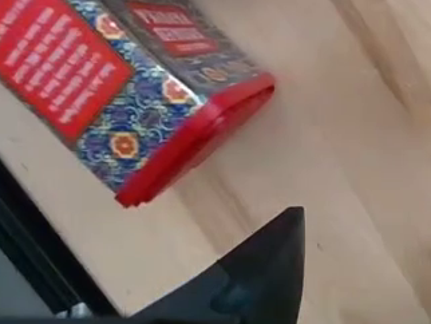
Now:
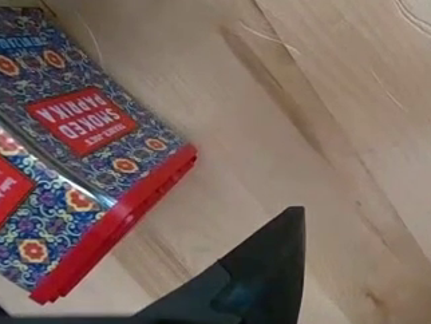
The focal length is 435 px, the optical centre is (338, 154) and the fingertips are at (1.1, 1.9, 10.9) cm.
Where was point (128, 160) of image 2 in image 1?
[216, 71]
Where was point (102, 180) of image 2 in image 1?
[195, 79]
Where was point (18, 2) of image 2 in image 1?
out of view
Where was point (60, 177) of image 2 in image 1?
[158, 66]
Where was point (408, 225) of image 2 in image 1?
out of view
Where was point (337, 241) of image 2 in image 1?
[408, 196]
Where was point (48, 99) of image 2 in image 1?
[143, 4]
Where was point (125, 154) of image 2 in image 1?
[212, 66]
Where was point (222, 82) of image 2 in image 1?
[306, 15]
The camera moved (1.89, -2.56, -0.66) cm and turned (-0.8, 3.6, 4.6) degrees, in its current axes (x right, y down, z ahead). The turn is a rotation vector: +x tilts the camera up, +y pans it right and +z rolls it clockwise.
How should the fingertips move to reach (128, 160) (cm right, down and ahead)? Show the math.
In image 1: (216, 71)
Lens distortion: small
With the camera's turn undone = (216, 71) rotated by (0.8, -3.6, -4.6) degrees = (179, 74)
Shift in y = 74 - 160 = -86 px
Pixels from centre = 74 - 154 = -80 px
Depth = (focal length × move down - pixels from centre × move ahead) / shift = (435 × (-2.56) - (-80) × (-0.66)) / (-86) = (-1113.6 - 52.8) / (-86) = -1166.4 / (-86) = 13.6 cm
Right of the camera = (x - centre x) × depth / focal length = (128 - 338) × 13.6 / 435 = -6.6 cm
Down from the camera = (y - centre y) × depth / focal length = (160 - 154) × 13.6 / 435 = 0.2 cm
From the fingertips = (right, down, depth) - fingertips = (-6.6, 0.2, 13.6) - (1.1, 1.9, 10.9) = (-7.7, -1.7, 2.7) cm
Would the fingertips close on that exact spot? no
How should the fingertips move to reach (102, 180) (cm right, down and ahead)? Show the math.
In image 1: (195, 79)
Lens distortion: small
With the camera's turn undone = (195, 79) rotated by (0.8, -3.6, -4.6) degrees = (158, 84)
Shift in y = 84 - 180 = -96 px
Pixels from centre = 84 - 154 = -70 px
Depth = (focal length × move down - pixels from centre × move ahead) / shift = (435 × (-2.56) - (-70) × (-0.66)) / (-96) = (-1113.6 - 46.2) / (-96) = -1159.8 / (-96) = 12.1 cm
Right of the camera = (x - centre x) × depth / focal length = (102 - 338) × 12.1 / 435 = -6.6 cm
Down from the camera = (y - centre y) × depth / focal length = (180 - 154) × 12.1 / 435 = 0.7 cm
From the fingertips = (right, down, depth) - fingertips = (-6.6, 0.7, 12.1) - (1.1, 1.9, 10.9) = (-7.7, -1.2, 1.2) cm
Would the fingertips close on that exact spot? no
